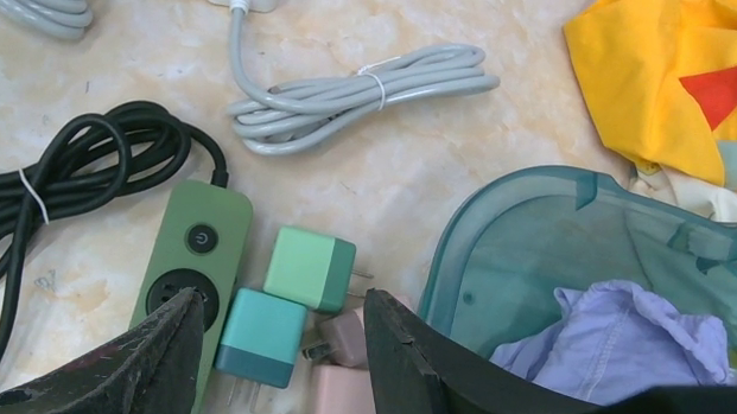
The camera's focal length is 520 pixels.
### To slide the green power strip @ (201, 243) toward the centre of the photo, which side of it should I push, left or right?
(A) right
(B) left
(B) left

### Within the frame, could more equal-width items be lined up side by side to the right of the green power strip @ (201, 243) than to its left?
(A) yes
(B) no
(A) yes

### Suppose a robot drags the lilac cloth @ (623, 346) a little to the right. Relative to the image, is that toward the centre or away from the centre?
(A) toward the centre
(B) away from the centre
(B) away from the centre

